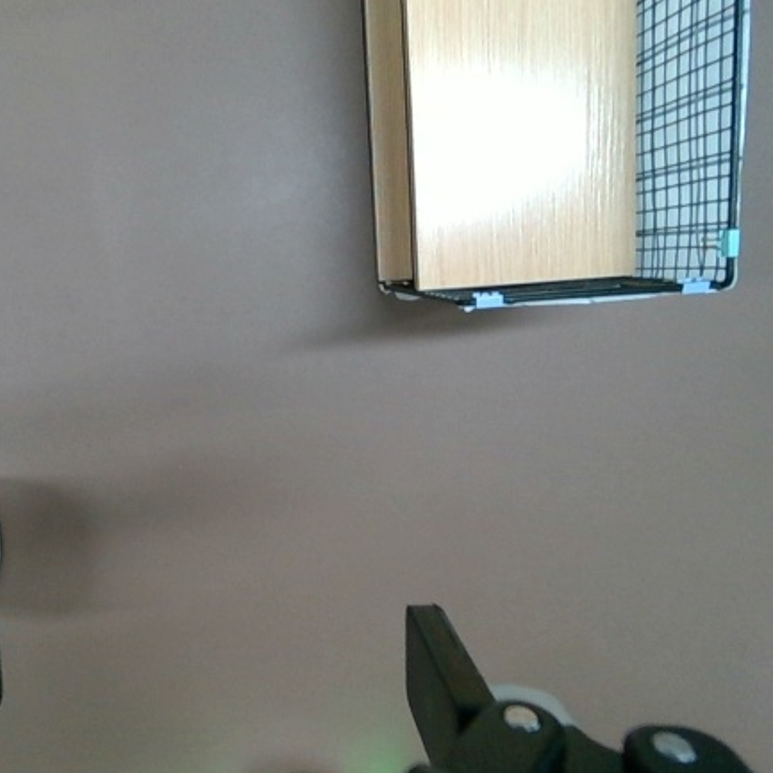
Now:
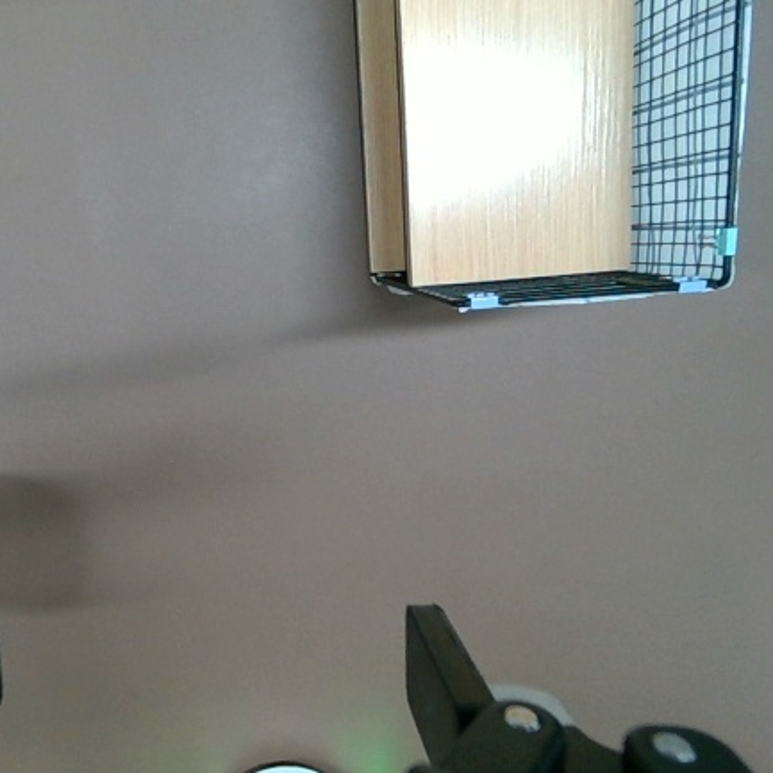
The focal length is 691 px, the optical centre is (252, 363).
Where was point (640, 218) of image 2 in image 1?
[644, 224]
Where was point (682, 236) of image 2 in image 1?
[686, 240]
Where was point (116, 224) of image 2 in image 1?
[129, 231]
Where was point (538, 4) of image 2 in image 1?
[542, 16]
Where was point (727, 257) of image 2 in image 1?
[730, 259]
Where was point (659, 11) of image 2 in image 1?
[660, 22]
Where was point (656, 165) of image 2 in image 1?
[659, 171]
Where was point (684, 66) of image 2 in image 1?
[685, 74]
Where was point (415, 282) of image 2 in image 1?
[421, 286]
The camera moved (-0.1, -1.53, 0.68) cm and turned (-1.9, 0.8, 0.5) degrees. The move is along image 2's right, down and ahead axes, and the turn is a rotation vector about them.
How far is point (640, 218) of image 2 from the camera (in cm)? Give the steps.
In image 1: (644, 224)
Lens distortion: small
Corrected for the turn = (644, 224) rotated by (1.9, -0.8, -0.5) degrees = (633, 198)
Disparity in y = 198 - 218 = -20 px
Pixels from centre = 198 - 363 = -165 px
Depth = (focal length * move down - pixels from centre * move ahead) / disparity = (691 * (-1.53) - (-165) * 0.68) / (-20) = (-1057.23 - (-112.2)) / (-20) = -945.03 / (-20) = 47.3 cm
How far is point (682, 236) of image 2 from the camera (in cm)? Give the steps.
In image 1: (686, 240)
Lens distortion: small
Corrected for the turn = (686, 240) rotated by (1.9, -0.8, -0.5) degrees = (674, 214)
Disparity in y = 214 - 236 = -22 px
Pixels from centre = 214 - 363 = -149 px
Depth = (focal length * move down - pixels from centre * move ahead) / disparity = (691 * (-1.53) - (-149) * 0.68) / (-22) = (-1057.23 - (-101.32)) / (-22) = -955.91 / (-22) = 43.5 cm
